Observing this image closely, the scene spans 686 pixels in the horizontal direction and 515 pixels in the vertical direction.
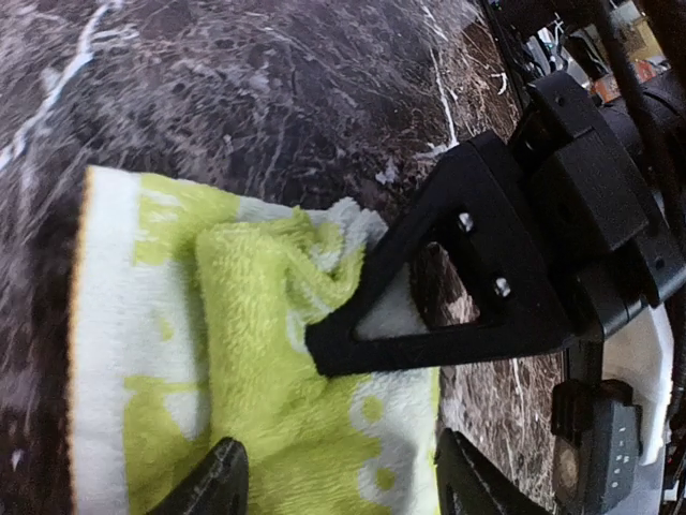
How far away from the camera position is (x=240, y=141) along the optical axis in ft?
0.478

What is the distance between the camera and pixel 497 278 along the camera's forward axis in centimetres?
9.9

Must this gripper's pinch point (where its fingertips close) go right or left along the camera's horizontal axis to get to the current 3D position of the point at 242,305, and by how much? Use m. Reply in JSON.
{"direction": "left", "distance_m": 0.028}

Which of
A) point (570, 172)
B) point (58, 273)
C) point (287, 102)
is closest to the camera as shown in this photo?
point (570, 172)

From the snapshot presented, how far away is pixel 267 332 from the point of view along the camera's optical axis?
0.338 ft

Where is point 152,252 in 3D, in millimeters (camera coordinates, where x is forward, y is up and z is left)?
(105, 2, 56)

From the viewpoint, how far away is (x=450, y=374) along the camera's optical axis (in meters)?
0.172

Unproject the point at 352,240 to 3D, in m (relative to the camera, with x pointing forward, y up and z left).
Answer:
(0.117, 0.006, -0.006)

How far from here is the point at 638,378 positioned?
0.093 metres

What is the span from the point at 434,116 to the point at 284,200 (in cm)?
13.3

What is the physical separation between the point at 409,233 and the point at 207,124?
9.4 centimetres

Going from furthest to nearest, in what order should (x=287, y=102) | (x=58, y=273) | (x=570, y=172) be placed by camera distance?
(x=287, y=102) > (x=58, y=273) > (x=570, y=172)

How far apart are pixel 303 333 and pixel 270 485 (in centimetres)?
5.0

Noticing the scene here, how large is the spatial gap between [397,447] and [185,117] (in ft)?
0.482

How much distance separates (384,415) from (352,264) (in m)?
0.051

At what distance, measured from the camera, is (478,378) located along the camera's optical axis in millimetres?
183

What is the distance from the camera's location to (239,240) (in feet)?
0.335

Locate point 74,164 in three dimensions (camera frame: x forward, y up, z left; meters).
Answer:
(0.107, 0.034, 0.094)

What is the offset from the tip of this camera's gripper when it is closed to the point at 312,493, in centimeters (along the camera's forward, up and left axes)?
(0.4, -1.7, 0.9)

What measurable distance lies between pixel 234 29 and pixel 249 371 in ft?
0.535

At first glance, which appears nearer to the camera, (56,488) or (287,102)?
(56,488)

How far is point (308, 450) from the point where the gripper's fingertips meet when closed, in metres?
0.016

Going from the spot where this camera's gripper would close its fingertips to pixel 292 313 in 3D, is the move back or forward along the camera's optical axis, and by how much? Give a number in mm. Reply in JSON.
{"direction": "forward", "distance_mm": 20}

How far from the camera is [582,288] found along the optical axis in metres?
0.075

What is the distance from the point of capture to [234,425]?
96mm

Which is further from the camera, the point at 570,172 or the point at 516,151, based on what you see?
the point at 516,151
